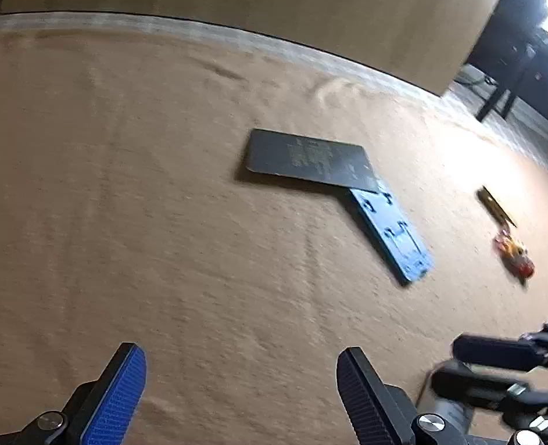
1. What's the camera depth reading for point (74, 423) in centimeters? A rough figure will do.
Approx. 6cm.
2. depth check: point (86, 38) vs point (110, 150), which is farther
Point (86, 38).
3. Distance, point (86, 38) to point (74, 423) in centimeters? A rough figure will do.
Approx. 31cm.
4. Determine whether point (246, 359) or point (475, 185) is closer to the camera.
Point (246, 359).
